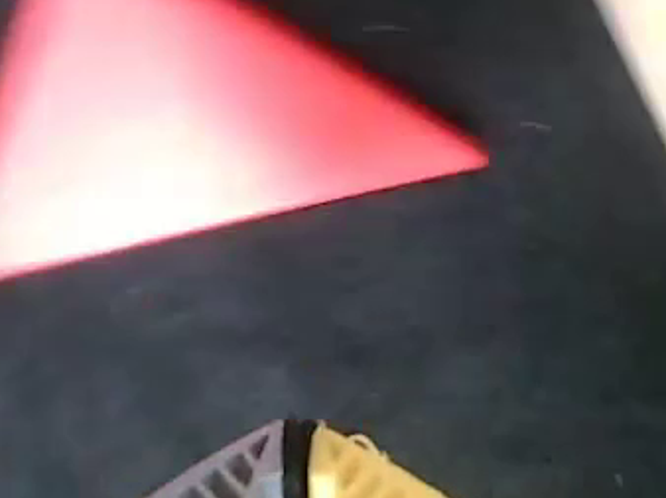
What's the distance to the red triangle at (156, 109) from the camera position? 14.9 cm
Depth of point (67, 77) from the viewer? 14.6 cm
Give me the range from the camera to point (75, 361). 18.0 cm
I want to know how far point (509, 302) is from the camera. 17.6 cm
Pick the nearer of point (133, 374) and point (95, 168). point (95, 168)
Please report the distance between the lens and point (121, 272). 17.0 cm
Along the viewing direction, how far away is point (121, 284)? 17.1 cm
